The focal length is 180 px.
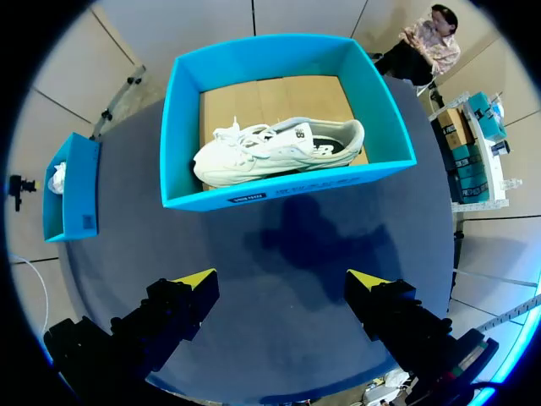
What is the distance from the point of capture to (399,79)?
0.383 metres

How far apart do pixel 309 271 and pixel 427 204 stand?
1.171 ft

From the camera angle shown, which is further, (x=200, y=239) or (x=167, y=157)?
(x=200, y=239)

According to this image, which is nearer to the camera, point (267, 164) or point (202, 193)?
point (202, 193)

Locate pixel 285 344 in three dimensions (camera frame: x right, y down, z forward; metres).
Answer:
(0.007, 0.315, 0.322)

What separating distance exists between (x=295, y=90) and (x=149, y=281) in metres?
0.575

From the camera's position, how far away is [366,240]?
1.125 feet

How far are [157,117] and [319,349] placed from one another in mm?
719

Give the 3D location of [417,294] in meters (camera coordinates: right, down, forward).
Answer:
(0.372, 0.239, 0.341)

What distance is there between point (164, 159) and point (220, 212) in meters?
0.160

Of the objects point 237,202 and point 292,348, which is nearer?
point 237,202

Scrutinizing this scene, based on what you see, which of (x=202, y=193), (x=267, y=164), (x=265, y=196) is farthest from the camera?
(x=265, y=196)

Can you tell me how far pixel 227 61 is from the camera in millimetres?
262

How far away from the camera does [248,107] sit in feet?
1.128

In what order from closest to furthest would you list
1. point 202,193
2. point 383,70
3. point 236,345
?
point 202,193, point 236,345, point 383,70

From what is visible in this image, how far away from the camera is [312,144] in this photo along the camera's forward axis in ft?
0.764

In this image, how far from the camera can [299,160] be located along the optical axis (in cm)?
24.3

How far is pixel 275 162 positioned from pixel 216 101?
25.1 centimetres

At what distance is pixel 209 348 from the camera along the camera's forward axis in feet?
1.024

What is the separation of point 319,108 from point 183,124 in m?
0.286

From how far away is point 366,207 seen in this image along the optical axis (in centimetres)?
34.7

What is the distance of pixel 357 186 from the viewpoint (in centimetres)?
34.9

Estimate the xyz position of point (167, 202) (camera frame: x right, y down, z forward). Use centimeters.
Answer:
(-14.5, -0.7, 19.2)
